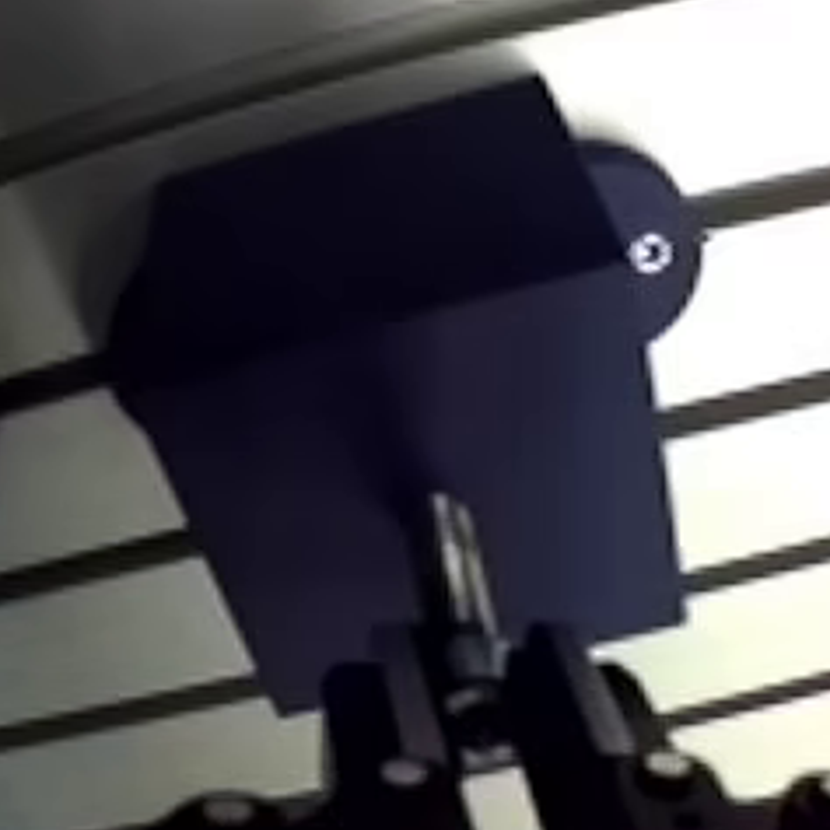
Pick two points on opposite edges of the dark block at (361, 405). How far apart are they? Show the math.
Physical span ≈ 7.5 cm
Edges: (156, 453), (651, 340)
Apparent span = √((651 − 156)² + (453 − 340)²) = 508 px
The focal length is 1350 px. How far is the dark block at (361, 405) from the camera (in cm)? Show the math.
Depth = focal length × physical span ÷ apparent span = 1350 × 7.5 ÷ 508 = 19.9 cm
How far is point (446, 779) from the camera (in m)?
0.14
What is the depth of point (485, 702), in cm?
17.5
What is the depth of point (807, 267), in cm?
25.6
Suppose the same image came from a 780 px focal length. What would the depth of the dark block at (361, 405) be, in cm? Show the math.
Depth = focal length × physical span ÷ apparent span = 780 × 7.5 ÷ 508 = 11.5 cm
